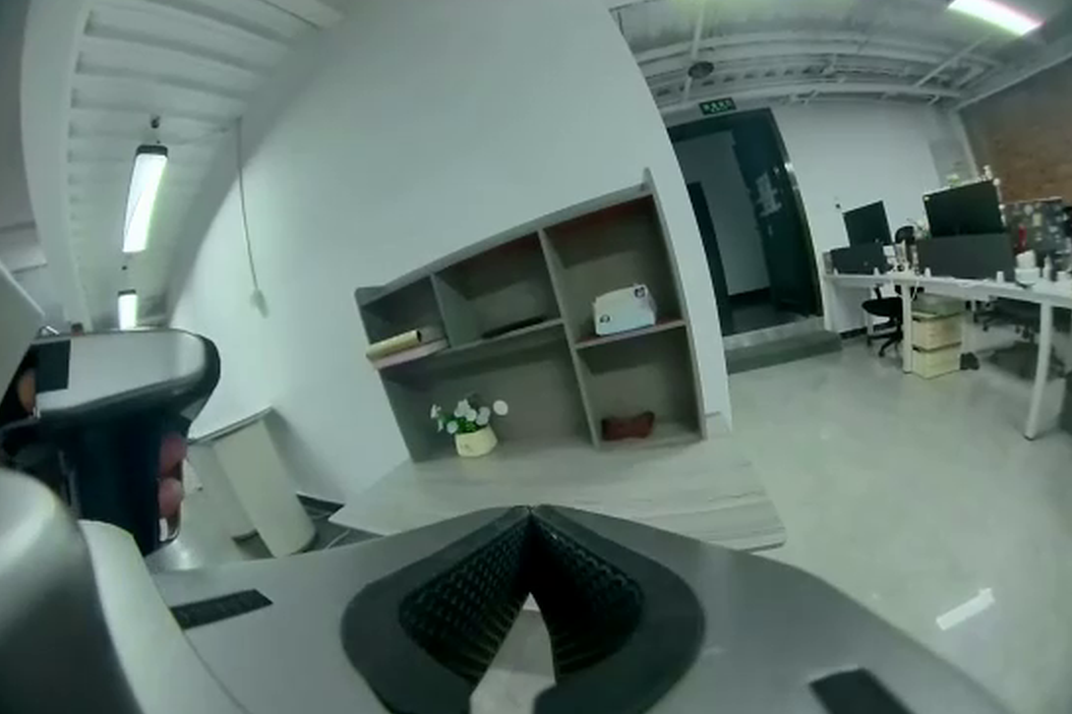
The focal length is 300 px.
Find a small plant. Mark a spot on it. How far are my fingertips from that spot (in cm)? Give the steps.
Where the fingertips would meet: pixel (524, 493), depth ≈ 10.7 cm
Small plant: pixel (471, 416), depth ≈ 81.2 cm
Forward = object depth - fingertip depth = 81.2 - 10.7 = 70.5 cm
Right of the fingertips ≈ -19.5 cm
Down from the fingertips ≈ 12.3 cm
Straight-line distance = √(forward² + right² + down²) = √(70.5² + (-19.5)² + 12.3²) = 74.2 cm
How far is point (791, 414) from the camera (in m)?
1.642
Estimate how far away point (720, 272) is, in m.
3.266
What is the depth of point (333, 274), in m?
0.974
